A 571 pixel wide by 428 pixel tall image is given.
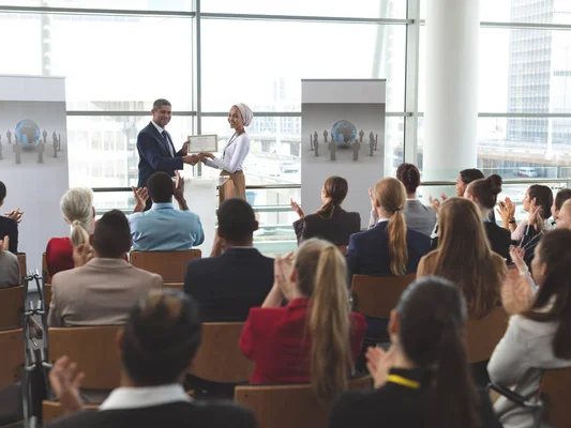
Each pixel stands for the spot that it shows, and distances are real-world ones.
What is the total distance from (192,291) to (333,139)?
16.9ft

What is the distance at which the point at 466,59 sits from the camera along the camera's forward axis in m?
9.22

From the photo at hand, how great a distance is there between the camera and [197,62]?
908cm

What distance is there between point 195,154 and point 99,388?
436 centimetres

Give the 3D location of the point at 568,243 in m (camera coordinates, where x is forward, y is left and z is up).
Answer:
(2.56, -1.00, -0.10)

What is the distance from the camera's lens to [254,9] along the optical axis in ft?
30.8

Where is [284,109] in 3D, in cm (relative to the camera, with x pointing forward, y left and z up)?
(962, 1, 139)

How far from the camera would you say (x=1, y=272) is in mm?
3880

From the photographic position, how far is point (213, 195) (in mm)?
7197

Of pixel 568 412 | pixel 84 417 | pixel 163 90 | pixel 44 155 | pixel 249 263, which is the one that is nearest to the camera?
pixel 84 417

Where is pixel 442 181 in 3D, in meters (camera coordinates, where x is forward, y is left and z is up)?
(8.59, -1.87, 0.39)

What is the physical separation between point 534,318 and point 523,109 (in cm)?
869

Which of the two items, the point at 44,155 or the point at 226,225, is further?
the point at 44,155

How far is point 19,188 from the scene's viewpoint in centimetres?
722

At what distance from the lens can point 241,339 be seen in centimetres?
252

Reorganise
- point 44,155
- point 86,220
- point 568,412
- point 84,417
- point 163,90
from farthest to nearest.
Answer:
point 163,90 → point 44,155 → point 86,220 → point 568,412 → point 84,417

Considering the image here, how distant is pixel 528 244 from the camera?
480 cm

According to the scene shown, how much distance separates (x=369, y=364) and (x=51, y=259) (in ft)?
8.99

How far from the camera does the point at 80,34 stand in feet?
28.9

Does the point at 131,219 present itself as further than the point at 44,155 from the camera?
No

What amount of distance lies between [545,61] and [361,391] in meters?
9.96

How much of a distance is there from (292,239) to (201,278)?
6.87m

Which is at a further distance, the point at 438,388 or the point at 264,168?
the point at 264,168
